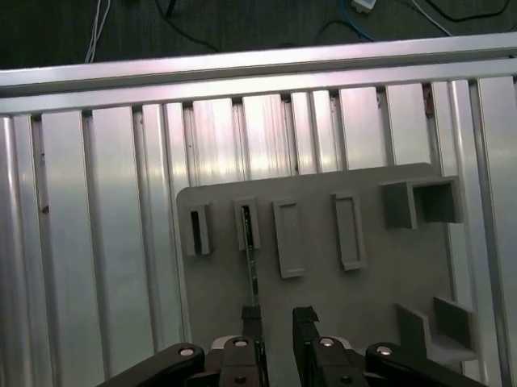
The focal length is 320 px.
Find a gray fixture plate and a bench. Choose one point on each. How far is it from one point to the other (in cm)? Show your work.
Gray fixture plate: pixel (323, 189), depth ≈ 24.9 cm
Bench: pixel (106, 243), depth ≈ 24.9 cm
Offset in the image plane ≈ 17.5 cm
Depth offset = 24.9 - 24.9 = 0.0 cm
Straight-line distance = √(offset in the image plane² + depth offset²) = √(17.5² + 0.0²) = 17.5 cm
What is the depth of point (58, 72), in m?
0.249
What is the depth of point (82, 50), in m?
1.083
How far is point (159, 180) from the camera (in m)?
0.253
